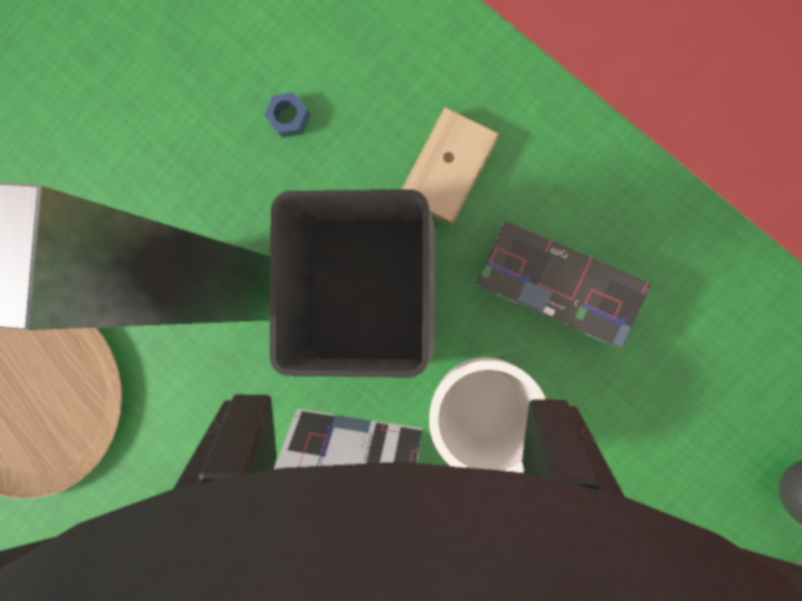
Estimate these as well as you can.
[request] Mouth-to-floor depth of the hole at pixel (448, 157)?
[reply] ~7 mm.
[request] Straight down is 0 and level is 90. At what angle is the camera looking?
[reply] ~5°.
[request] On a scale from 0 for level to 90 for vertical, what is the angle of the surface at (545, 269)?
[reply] ~0°.
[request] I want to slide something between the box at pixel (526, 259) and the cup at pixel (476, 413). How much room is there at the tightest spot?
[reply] ~37 mm.
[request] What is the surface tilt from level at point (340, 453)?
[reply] ~51°.
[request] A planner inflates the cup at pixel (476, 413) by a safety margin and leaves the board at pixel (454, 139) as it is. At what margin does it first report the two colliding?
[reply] ~89 mm.
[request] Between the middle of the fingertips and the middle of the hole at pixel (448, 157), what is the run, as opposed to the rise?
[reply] ~120 mm.
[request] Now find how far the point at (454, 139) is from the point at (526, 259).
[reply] ~92 mm.
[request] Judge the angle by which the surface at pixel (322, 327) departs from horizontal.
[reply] ~0°.
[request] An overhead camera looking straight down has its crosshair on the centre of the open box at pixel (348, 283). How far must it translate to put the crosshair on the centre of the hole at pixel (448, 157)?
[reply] ~100 mm.
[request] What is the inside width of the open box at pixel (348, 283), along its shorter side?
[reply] ~80 mm.
